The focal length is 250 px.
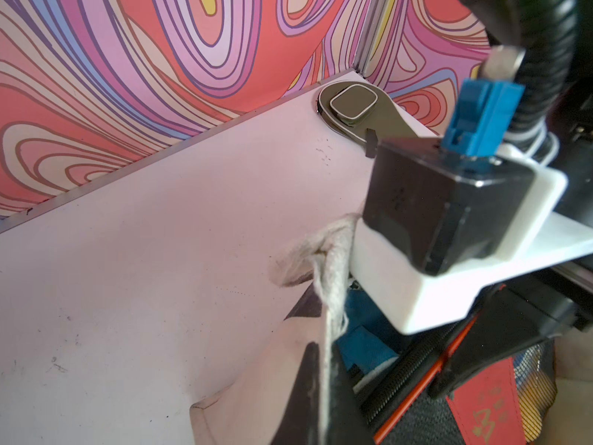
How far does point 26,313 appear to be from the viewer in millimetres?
346

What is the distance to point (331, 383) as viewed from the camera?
7.3cm

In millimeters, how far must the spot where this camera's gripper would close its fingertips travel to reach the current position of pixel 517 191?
84

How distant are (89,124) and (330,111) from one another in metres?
0.448

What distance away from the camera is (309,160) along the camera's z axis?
20.74 inches

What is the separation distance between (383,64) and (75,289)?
0.851 metres

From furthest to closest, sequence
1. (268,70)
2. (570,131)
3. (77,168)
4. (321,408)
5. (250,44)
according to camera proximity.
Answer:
(268,70)
(250,44)
(77,168)
(570,131)
(321,408)

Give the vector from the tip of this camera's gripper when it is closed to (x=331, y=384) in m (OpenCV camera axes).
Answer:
(0.001, -0.005, -0.023)

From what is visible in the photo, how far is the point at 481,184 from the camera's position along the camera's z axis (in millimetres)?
59

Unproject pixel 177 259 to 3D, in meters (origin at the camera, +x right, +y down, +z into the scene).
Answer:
(-0.178, 0.052, 0.398)

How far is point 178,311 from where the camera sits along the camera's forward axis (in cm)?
36.4

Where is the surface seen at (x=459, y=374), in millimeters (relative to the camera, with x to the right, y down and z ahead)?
(92, 80, 132)

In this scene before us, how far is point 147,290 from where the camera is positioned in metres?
0.372

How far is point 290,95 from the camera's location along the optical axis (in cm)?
64.8

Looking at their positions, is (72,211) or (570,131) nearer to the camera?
(570,131)

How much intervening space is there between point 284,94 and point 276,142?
0.182 metres

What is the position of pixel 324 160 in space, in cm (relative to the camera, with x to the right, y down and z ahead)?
(6.3, -12.6, 53.2)

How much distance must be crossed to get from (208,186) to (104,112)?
175 millimetres

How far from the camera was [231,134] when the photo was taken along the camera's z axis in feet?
1.758

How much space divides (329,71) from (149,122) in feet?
1.612

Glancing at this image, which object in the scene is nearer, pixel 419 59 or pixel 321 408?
pixel 321 408

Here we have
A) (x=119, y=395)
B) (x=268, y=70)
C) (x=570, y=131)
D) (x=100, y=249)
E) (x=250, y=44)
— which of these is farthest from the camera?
(x=268, y=70)

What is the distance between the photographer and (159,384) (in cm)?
32.3

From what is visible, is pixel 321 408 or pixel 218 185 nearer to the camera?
pixel 321 408

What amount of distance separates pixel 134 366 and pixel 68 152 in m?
0.314

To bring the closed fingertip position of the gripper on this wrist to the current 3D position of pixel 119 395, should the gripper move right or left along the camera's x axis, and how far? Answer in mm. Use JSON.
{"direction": "left", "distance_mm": 214}

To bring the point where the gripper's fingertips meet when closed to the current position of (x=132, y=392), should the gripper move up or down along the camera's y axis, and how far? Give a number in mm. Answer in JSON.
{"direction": "down", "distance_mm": 139}
